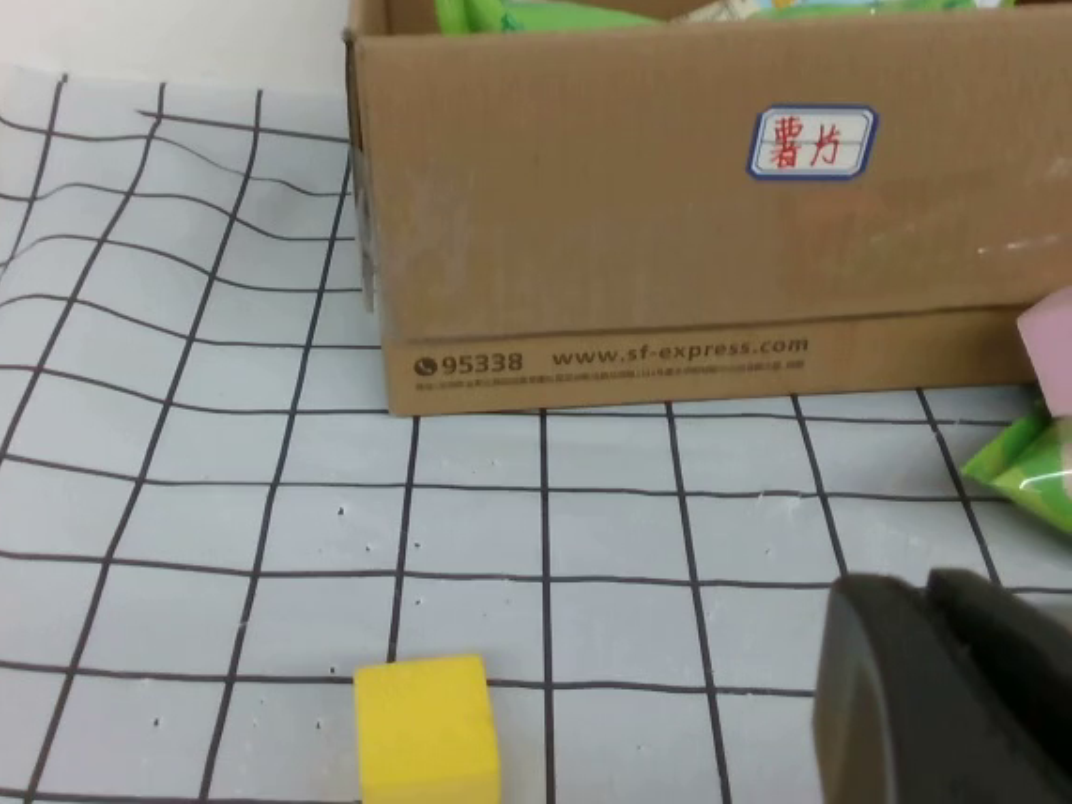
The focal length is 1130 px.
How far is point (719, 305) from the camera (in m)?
0.403
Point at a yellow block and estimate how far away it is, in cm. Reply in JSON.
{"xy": [425, 729], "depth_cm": 29.5}
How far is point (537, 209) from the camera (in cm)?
37.2
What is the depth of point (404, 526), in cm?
38.9
